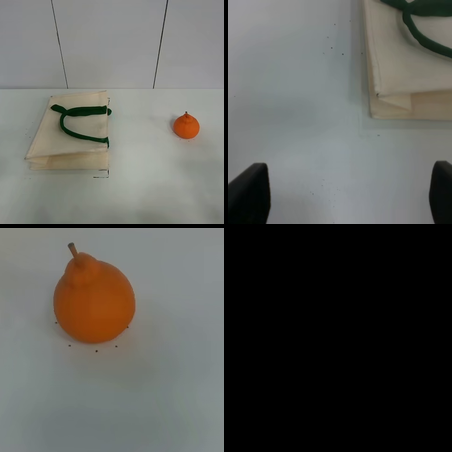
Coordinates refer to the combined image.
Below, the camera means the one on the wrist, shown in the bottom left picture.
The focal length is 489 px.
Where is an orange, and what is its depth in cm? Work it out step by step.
Position in the image: (93, 299)
Edges: (58, 282), (130, 322)
Size in pixels = √((130 − 58)² + (322 − 282)²) = 82 px
Real size ≈ 7.0 cm
Depth = focal length × real size / size in pixels = 489 × 7.0 / 82 = 41.7 cm
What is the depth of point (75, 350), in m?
0.44
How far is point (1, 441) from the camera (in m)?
0.38
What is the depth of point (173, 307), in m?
0.47
